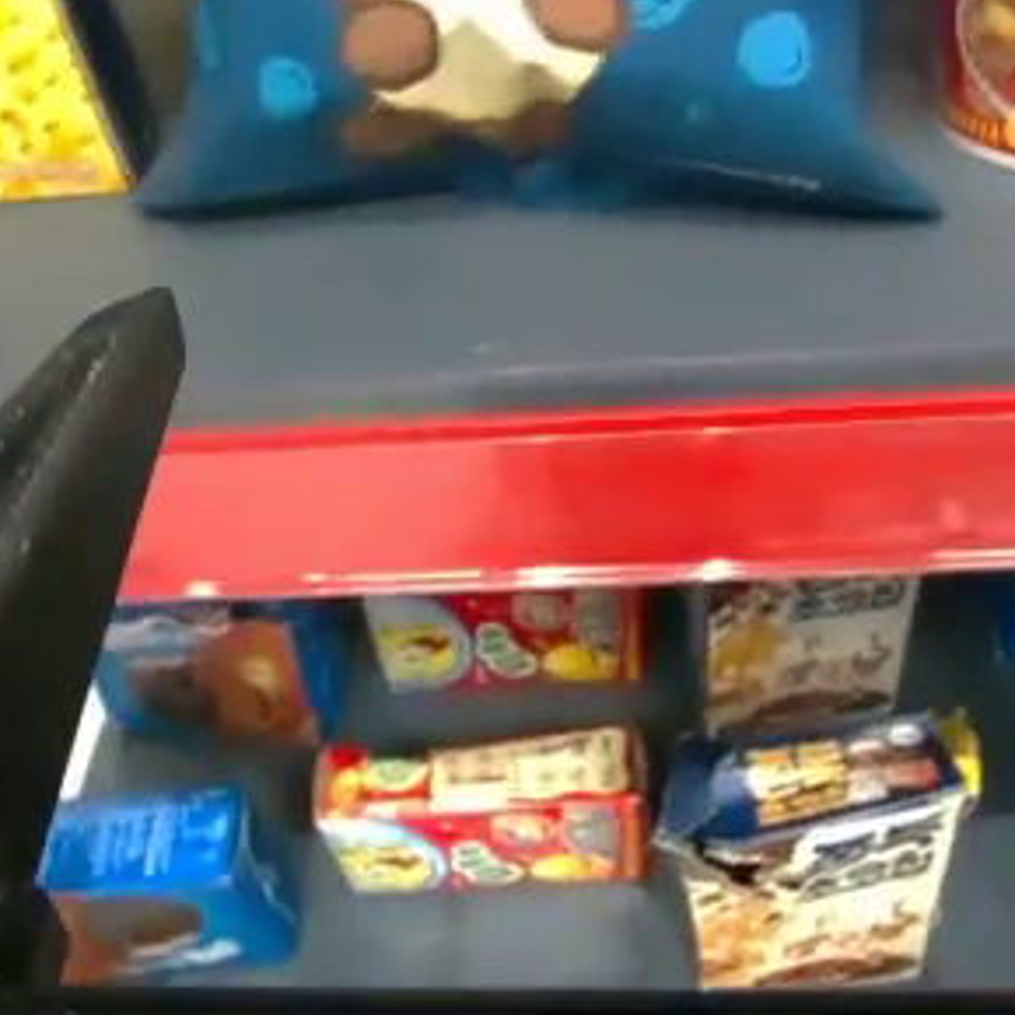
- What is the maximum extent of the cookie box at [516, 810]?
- Estimated 13.5 cm.
